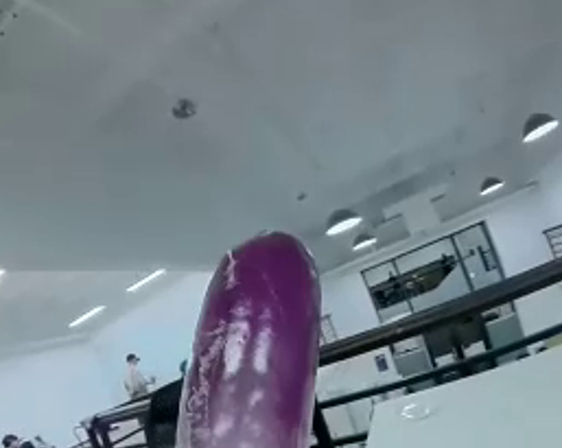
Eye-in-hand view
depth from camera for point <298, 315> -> Somewhere near 11 centimeters.
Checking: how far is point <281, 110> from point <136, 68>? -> Around 154 centimeters.
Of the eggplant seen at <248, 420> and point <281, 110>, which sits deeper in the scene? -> Point <281, 110> lies farther out.
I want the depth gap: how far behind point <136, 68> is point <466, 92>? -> 193 centimeters more distance.
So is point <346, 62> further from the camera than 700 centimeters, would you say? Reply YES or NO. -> NO
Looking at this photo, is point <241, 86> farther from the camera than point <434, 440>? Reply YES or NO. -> YES
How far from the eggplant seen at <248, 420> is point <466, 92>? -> Somewhere around 521 centimeters.
